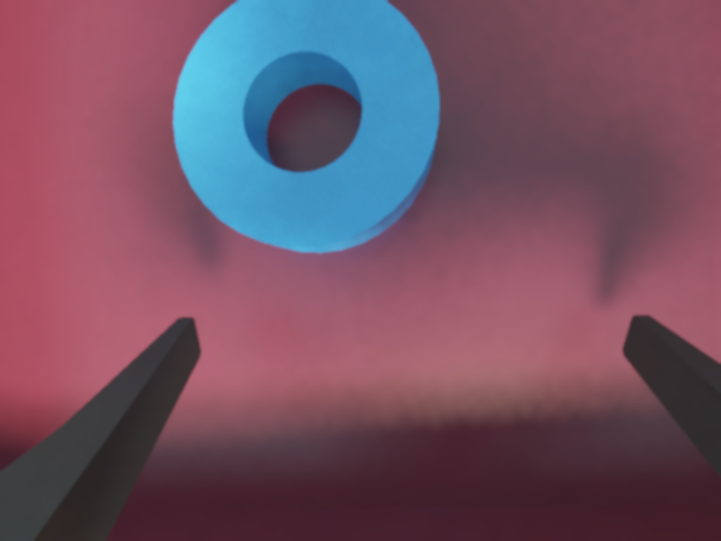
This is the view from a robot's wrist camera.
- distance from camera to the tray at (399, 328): 130 mm
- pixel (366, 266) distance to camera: 132 mm
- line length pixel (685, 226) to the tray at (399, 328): 83 mm
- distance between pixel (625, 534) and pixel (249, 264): 122 mm
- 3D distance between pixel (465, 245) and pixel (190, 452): 104 mm
